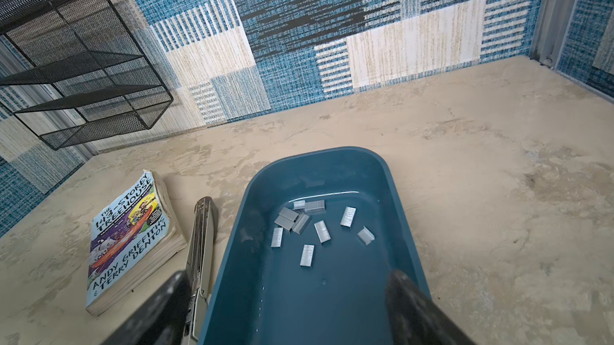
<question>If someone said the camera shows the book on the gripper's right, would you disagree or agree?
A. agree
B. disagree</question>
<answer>B.</answer>
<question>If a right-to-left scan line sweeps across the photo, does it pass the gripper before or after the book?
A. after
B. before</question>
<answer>B.</answer>
